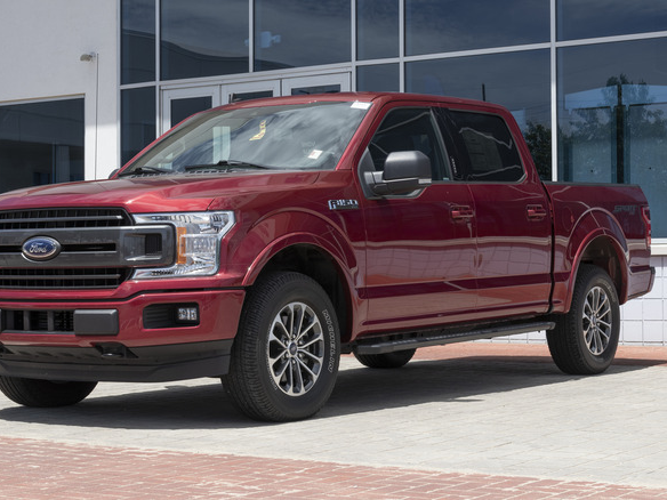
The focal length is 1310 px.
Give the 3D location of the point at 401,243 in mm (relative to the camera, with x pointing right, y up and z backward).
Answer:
(447, 41, -8607)

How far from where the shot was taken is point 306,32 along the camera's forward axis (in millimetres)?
17263

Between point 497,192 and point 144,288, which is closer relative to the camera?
point 144,288

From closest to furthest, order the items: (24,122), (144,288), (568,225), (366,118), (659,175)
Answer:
1. (144,288)
2. (366,118)
3. (568,225)
4. (659,175)
5. (24,122)

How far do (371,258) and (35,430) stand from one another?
7.67ft

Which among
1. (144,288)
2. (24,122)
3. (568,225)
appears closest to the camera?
(144,288)

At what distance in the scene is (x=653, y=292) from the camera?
14460 mm

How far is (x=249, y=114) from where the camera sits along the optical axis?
30.2 feet

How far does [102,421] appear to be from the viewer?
26.6 feet

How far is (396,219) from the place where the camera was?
28.2 feet

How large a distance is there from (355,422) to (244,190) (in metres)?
1.55

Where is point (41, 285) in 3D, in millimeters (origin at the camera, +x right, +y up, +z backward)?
(-1727, -213, -7717)

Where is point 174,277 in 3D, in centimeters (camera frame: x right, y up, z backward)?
(-90, -16, -735)

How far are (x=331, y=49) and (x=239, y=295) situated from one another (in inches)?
393

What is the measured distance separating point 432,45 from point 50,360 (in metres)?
9.44

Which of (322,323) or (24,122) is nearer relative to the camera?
(322,323)

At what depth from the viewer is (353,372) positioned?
11.5 meters

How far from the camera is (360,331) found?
8.39m

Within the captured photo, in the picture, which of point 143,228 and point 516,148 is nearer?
point 143,228

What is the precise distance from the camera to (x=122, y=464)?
6.32m

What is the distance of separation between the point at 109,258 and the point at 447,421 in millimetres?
2248

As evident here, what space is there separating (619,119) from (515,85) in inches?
53.1

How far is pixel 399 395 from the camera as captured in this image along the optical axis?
9490mm
